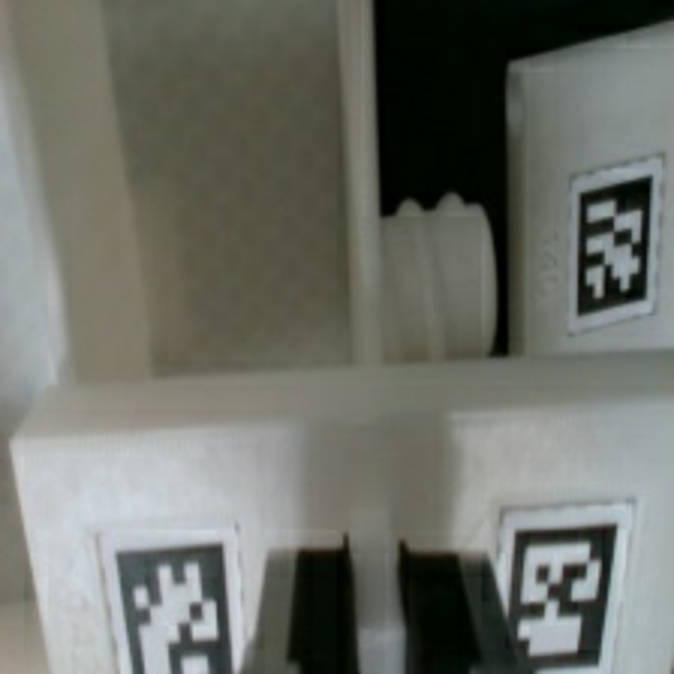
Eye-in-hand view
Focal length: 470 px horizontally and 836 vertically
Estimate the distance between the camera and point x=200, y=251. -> approximately 0.131m
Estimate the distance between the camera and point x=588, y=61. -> approximately 0.121m
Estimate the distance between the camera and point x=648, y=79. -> approximately 0.122m
